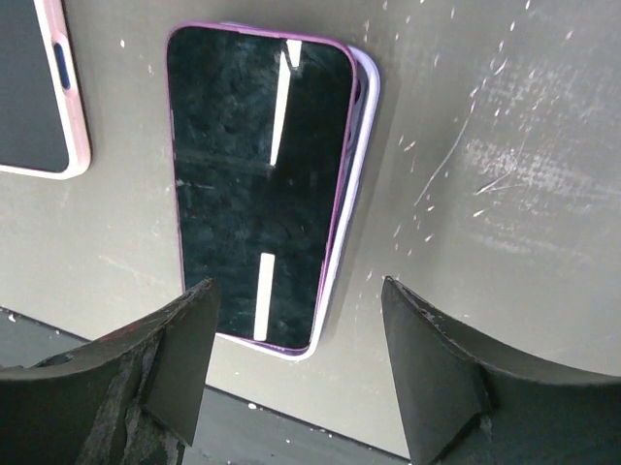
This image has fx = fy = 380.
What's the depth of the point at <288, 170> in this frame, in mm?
It's roughly 156 millimetres from the lens.

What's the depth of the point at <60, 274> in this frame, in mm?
It's roughly 240 millimetres from the lens.

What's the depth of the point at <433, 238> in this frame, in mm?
It's roughly 166 millimetres from the lens.

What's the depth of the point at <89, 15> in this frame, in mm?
It's roughly 166 millimetres from the lens.

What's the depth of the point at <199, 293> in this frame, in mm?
It's roughly 124 millimetres from the lens.

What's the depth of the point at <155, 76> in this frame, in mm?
It's roughly 169 millimetres from the lens.

